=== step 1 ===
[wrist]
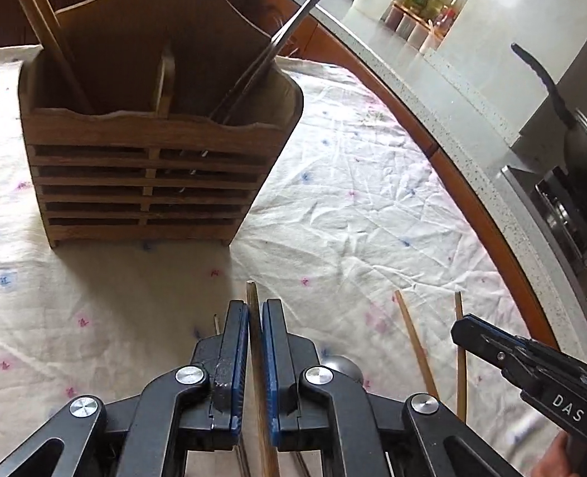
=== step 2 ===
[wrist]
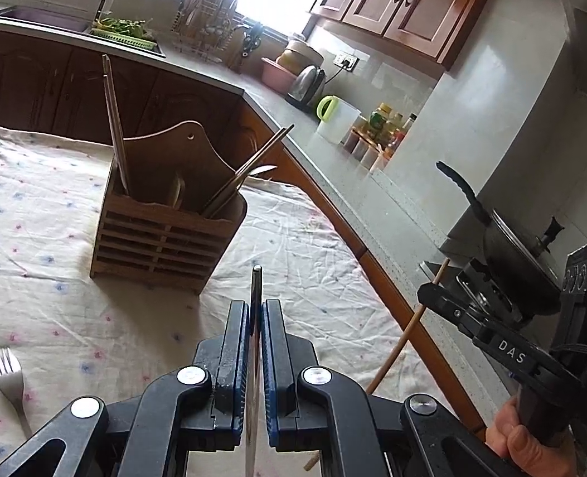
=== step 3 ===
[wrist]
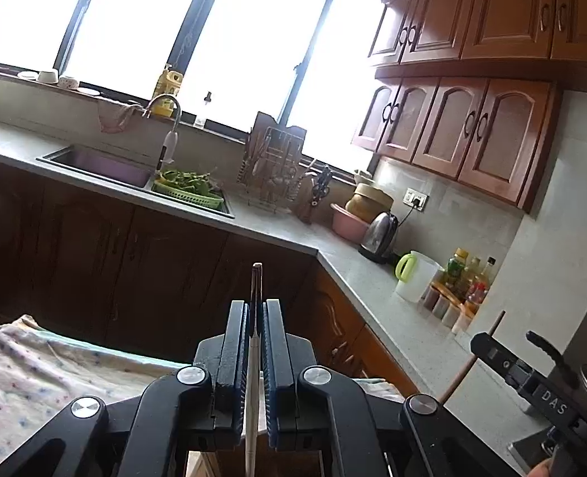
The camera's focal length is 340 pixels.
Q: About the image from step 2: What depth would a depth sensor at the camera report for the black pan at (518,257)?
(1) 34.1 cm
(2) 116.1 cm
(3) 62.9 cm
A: 3
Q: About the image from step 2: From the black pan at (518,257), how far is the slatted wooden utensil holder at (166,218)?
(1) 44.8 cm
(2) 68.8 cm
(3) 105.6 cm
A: 2
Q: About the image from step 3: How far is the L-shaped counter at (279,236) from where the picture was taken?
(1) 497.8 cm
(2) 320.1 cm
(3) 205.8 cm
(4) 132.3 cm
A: 4
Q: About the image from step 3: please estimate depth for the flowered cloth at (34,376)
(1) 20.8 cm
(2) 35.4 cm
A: 2
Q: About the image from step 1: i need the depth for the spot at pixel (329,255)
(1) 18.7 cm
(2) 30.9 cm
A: 2
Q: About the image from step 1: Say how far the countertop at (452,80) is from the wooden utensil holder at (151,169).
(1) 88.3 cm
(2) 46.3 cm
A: 1
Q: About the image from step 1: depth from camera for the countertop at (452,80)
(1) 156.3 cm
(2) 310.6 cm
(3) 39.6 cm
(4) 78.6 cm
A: 4
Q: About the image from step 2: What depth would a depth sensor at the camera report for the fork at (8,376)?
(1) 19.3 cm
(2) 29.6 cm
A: 1
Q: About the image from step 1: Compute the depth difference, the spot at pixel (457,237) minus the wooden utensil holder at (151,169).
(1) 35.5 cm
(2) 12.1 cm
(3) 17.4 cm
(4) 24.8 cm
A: 4
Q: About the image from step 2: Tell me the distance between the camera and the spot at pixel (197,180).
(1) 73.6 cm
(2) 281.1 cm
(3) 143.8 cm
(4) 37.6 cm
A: 4
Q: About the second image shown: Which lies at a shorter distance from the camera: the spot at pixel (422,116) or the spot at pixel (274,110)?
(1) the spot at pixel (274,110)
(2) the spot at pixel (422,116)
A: 2
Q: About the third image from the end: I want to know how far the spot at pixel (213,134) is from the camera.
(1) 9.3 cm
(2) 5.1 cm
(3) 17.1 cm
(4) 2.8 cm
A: 3
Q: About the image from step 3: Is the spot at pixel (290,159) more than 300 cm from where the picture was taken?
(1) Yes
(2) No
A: 2
